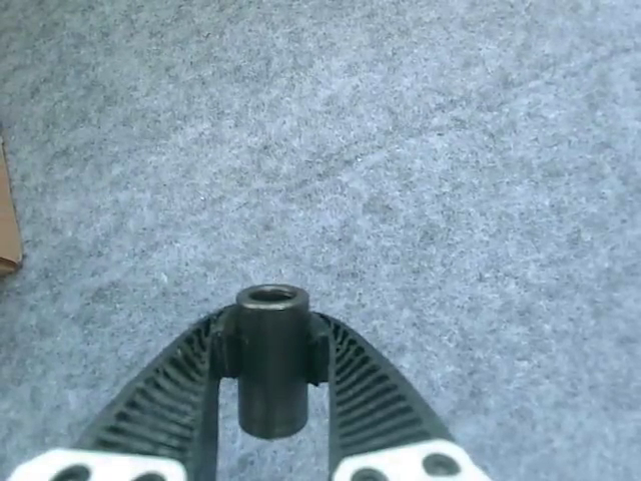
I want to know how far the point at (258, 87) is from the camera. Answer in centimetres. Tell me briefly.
Looking through the camera, the point at (258, 87) is about 20.4 centimetres away.

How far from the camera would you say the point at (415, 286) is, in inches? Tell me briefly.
The camera is separated from the point at (415, 286) by 6.4 inches.

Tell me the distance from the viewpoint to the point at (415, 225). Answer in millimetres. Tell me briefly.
From the viewpoint of this photo, the point at (415, 225) is 170 millimetres away.

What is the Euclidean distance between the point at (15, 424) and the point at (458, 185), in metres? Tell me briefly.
distance from the point at (15, 424) to the point at (458, 185) is roughly 0.193 metres

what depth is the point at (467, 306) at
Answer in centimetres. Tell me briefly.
From the lens, the point at (467, 306) is about 15.7 centimetres away.

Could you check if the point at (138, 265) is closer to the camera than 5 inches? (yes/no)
no

